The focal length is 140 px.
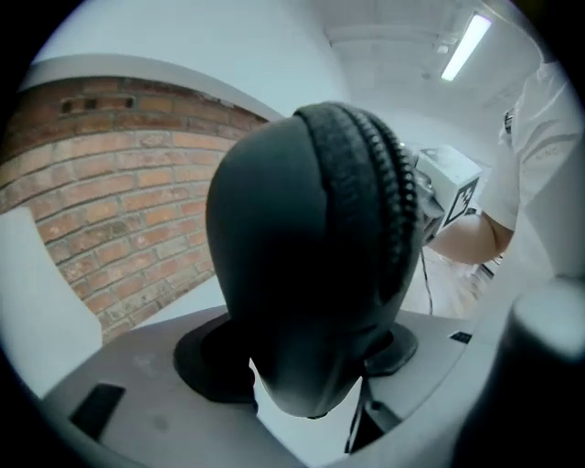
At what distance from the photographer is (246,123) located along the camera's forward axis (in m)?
0.532

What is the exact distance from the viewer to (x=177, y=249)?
15.74 inches

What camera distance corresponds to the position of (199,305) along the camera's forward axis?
1.202 feet

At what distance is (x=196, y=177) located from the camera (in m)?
0.418

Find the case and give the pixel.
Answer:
(303, 274)

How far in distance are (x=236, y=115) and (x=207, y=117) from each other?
144 mm

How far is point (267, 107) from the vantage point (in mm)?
457

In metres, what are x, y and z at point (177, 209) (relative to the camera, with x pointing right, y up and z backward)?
(-0.396, 0.080, -0.381)

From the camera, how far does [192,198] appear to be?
421 millimetres

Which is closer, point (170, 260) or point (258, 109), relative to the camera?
point (170, 260)

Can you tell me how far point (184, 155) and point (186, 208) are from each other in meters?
0.183

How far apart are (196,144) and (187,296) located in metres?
0.538

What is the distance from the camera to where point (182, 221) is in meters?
0.403

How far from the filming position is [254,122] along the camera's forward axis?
567mm

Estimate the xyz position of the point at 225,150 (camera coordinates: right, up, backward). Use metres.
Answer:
(-0.291, 0.345, -0.488)

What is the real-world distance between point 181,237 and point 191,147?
0.317 m
